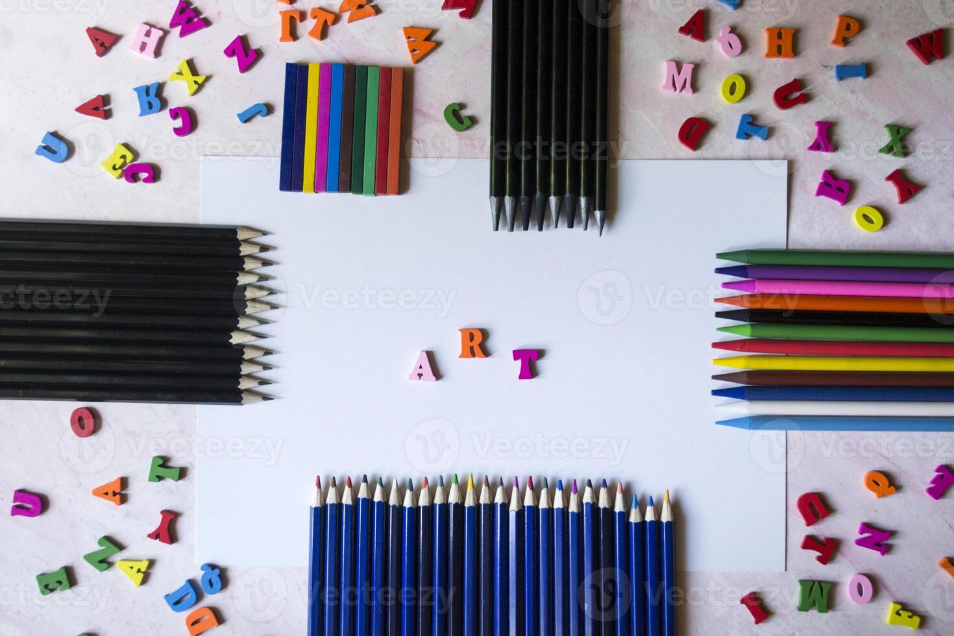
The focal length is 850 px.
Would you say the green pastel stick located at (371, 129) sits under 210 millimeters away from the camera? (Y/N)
N
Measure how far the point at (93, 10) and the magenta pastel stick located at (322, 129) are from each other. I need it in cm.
14.1 centimeters
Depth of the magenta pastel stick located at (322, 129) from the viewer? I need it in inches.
17.3 inches
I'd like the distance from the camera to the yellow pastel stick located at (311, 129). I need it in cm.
44.0 centimeters
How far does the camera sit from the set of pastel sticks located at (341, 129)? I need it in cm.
43.8 centimeters
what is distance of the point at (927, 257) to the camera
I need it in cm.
44.2 centimeters
